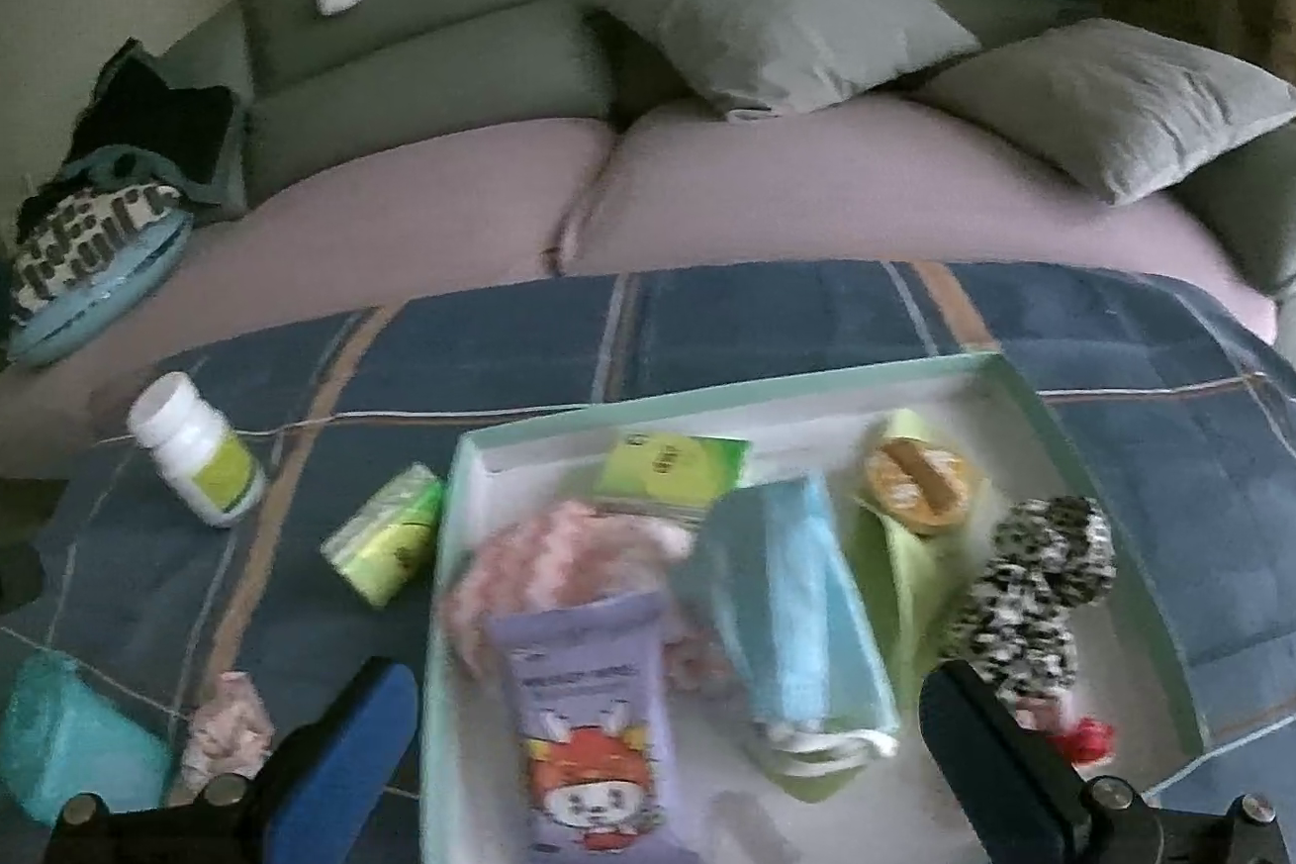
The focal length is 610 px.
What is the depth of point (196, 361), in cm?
47.5
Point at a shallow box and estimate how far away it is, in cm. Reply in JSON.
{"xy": [1137, 577], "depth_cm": 19.7}
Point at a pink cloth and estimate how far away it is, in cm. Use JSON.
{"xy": [552, 566], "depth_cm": 23.3}
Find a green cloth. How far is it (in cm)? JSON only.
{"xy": [914, 588], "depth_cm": 21.6}
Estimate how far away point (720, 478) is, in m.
0.256
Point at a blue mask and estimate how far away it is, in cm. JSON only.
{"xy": [790, 627], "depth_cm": 17.8}
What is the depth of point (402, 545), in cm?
26.0
